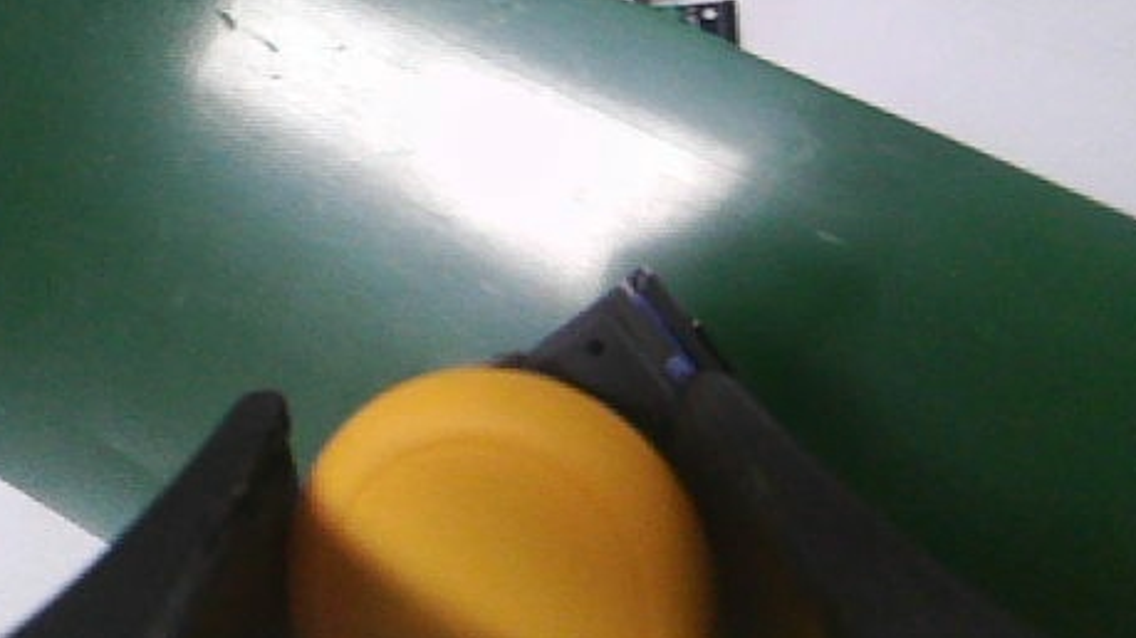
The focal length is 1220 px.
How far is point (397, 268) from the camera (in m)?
0.247
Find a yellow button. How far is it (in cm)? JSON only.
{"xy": [498, 560], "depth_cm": 9.6}
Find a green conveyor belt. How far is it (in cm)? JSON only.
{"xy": [102, 117], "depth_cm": 26.3}
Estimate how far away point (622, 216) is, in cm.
24.0
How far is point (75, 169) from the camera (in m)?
0.264
